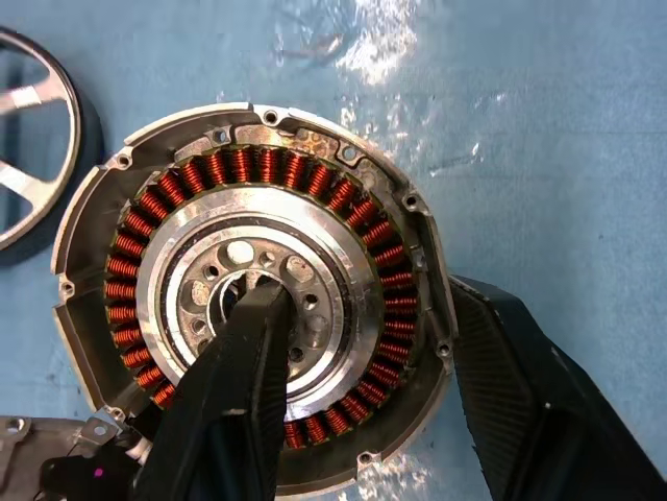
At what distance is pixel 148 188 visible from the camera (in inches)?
4.13

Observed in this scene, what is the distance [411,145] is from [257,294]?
77 mm

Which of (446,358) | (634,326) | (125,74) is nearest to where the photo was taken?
(446,358)

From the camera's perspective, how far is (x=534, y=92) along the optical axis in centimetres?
13.3

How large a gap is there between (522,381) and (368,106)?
0.108 meters

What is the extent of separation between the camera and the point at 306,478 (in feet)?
0.356

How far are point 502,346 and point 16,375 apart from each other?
0.187m

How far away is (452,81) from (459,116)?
12 millimetres

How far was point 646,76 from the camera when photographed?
0.128 meters

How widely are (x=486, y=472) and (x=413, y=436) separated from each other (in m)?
0.025

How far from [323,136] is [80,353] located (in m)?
0.085

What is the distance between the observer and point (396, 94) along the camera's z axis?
0.462ft

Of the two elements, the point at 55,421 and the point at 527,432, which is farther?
the point at 55,421

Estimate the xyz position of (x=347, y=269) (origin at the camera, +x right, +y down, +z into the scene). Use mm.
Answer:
(3, 3, 101)

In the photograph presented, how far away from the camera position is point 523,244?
132 mm

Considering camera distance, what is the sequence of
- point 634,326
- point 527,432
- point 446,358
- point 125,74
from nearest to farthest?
1. point 527,432
2. point 446,358
3. point 634,326
4. point 125,74

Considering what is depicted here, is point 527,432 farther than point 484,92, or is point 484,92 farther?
point 484,92

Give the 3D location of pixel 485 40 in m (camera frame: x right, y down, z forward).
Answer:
(0.050, -0.073, 0.135)

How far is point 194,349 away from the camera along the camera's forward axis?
109 millimetres

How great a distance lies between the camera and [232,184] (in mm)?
102

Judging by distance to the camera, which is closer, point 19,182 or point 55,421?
point 55,421

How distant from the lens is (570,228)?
13.0 centimetres

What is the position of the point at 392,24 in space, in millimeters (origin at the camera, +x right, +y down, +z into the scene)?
(20, -81, 141)
